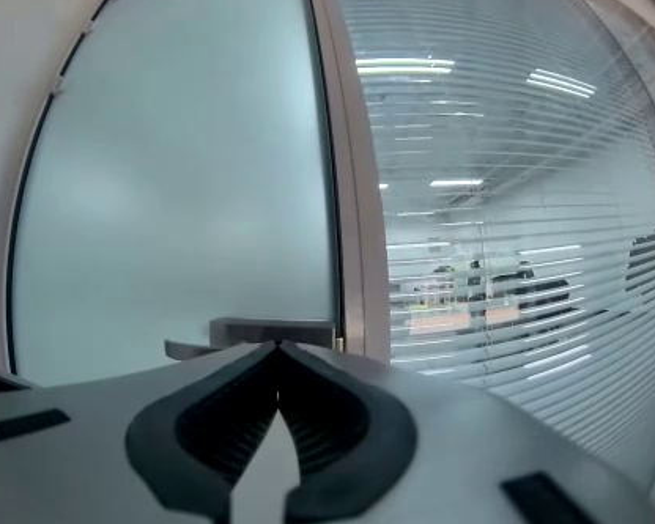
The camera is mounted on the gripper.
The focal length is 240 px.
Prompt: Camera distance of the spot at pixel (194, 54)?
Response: The camera sees the spot at pixel (194, 54) at a depth of 34.5 centimeters.

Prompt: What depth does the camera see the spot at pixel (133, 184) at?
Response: From where the picture was taken, the spot at pixel (133, 184) is about 33.1 centimeters away.

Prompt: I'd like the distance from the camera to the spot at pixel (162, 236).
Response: The scene depth at the spot at pixel (162, 236) is 32.5 centimeters.

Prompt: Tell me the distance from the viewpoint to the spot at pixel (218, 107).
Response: In this image, the depth of the spot at pixel (218, 107) is roughly 33.4 centimeters.

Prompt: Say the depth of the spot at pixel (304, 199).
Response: The spot at pixel (304, 199) sits 32.4 centimeters from the camera.

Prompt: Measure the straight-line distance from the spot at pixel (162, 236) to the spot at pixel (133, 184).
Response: The direct distance between the spot at pixel (162, 236) and the spot at pixel (133, 184) works out to 13.7 centimeters.

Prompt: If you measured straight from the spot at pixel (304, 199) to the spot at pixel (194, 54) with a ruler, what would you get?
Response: The vector from the spot at pixel (304, 199) to the spot at pixel (194, 54) has a length of 44.4 centimeters.

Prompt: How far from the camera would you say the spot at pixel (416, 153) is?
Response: Along the camera's viewing axis, the spot at pixel (416, 153) is 32.1 centimeters out.

